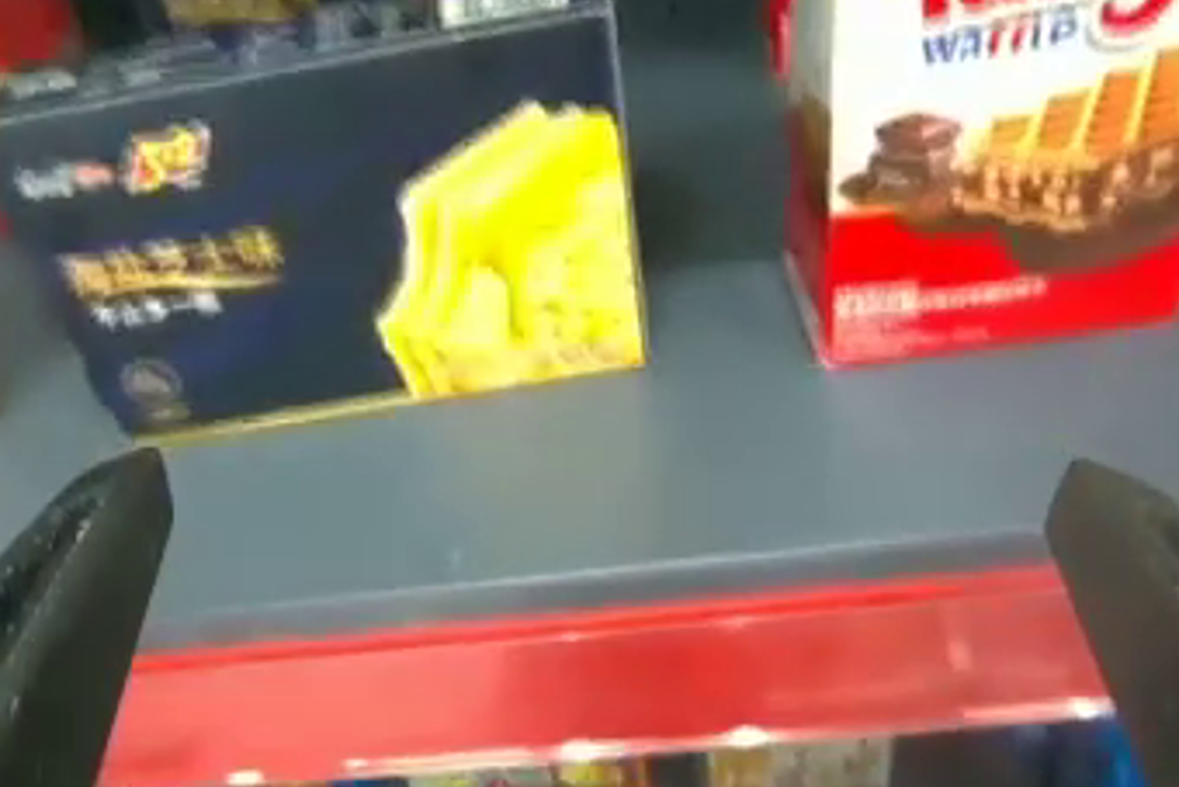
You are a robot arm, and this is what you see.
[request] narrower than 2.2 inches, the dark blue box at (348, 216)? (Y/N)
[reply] N
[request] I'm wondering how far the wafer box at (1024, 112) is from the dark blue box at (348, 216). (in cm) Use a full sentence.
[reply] Taking depth into account, the dark blue box at (348, 216) and the wafer box at (1024, 112) are 16.7 centimeters apart.
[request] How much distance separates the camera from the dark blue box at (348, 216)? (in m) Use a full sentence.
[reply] The range from the camera to the dark blue box at (348, 216) is 0.294 meters.
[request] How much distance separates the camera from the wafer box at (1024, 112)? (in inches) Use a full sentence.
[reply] Looking through the camera, the wafer box at (1024, 112) is about 10.5 inches away.
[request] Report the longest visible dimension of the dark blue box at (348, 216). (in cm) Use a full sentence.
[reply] Taking its longest dimension, the dark blue box at (348, 216) measures about 15.6 centimeters.
